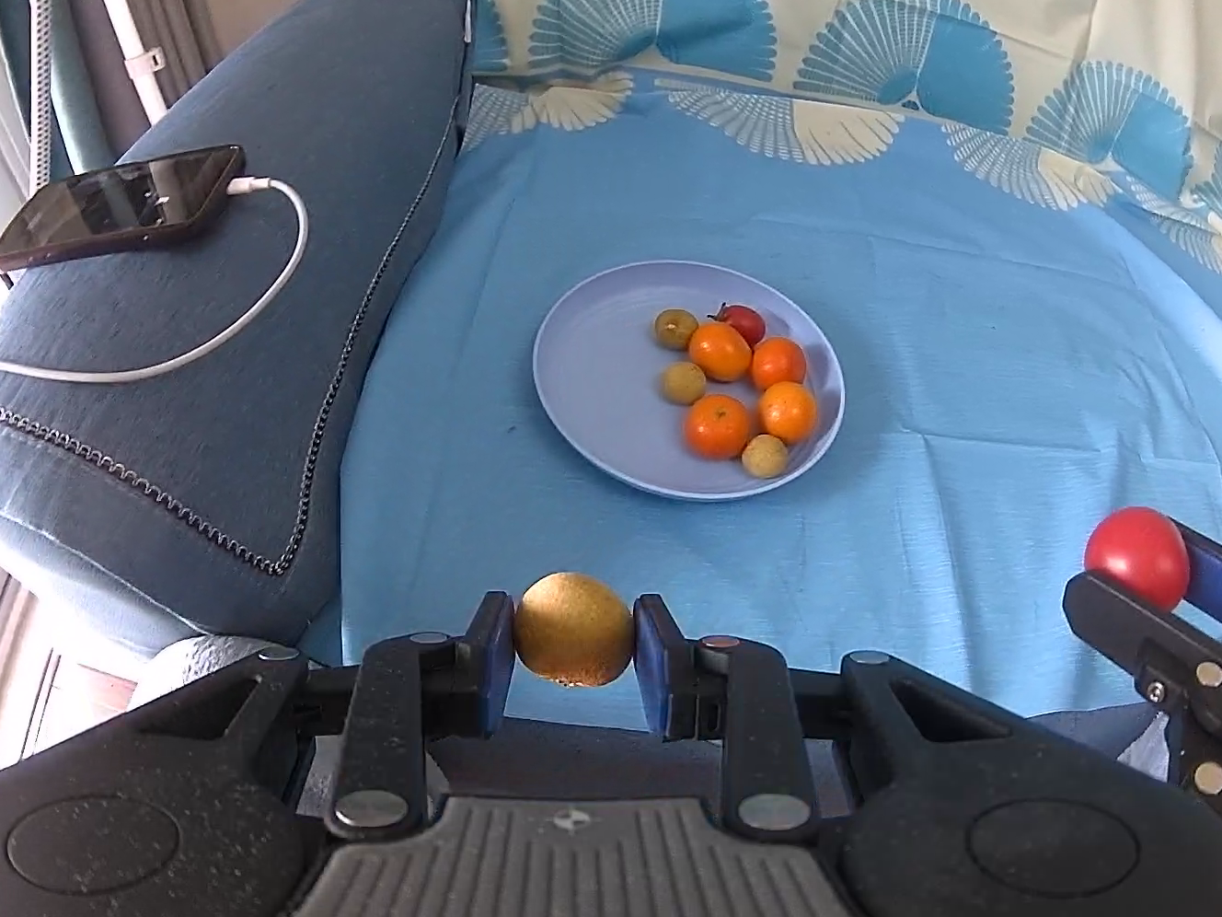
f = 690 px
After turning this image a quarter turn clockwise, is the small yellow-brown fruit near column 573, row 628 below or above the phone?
below

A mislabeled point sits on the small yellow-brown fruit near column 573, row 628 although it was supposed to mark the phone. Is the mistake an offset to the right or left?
right

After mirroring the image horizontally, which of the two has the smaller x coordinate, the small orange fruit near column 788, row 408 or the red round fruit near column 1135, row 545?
the red round fruit

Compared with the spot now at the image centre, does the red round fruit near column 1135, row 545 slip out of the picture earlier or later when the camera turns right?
later

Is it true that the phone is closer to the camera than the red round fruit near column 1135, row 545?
no

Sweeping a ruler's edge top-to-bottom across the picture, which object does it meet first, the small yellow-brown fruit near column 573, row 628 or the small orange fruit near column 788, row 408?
the small orange fruit

